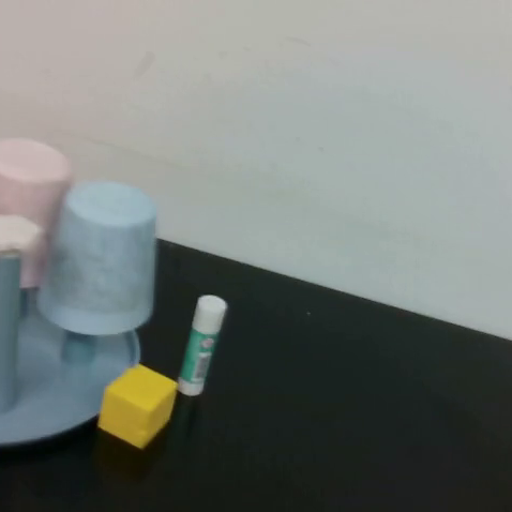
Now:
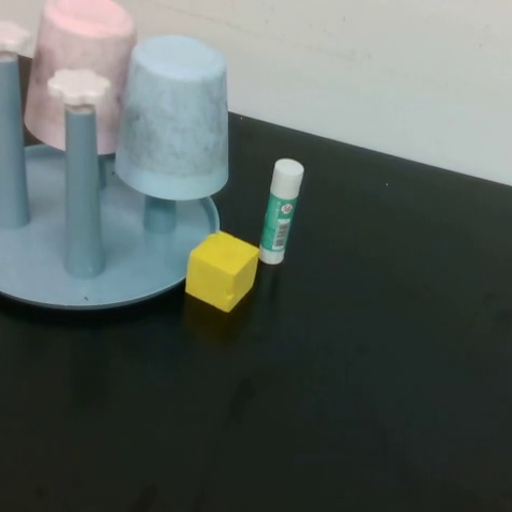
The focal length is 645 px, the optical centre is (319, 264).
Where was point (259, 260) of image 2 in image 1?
[178, 393]
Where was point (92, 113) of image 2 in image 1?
[19, 256]
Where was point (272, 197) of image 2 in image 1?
[194, 332]
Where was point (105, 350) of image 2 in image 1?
[10, 491]
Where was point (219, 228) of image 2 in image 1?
[138, 360]
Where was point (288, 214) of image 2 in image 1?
[209, 348]
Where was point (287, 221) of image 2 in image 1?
[208, 354]
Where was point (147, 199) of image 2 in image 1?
[67, 333]
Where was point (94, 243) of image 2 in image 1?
[9, 378]
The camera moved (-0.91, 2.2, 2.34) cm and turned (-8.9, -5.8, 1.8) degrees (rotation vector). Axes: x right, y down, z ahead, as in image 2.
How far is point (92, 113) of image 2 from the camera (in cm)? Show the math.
Match in image 1: (19, 256)
Lens distortion: small
With the camera's turn undone = (19, 256) rotated by (8.9, 5.8, -1.8) degrees = (90, 165)
Parallax in y = 165 - 113 = 52 px
Pixels from centre = 165 - 264 = -99 px
Depth = (focal length × move down - pixels from centre × move ahead) / parallax = (645 × 2.2 - (-99) × 2.34) / 52 = (1419 - (-231.66)) / 52 = 1650.66 / 52 = 31.7 cm
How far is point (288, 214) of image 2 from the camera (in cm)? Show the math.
Match in image 1: (209, 348)
Lens distortion: small
With the camera's turn undone = (209, 348) rotated by (8.9, 5.8, -1.8) degrees = (277, 249)
Parallax in y = 249 - 214 = 35 px
Pixels from centre = 249 - 264 = -15 px
Depth = (focal length × move down - pixels from centre × move ahead) / parallax = (645 × 2.2 - (-15) × 2.34) / 35 = (1419 - (-35.1)) / 35 = 1454.1 / 35 = 41.5 cm
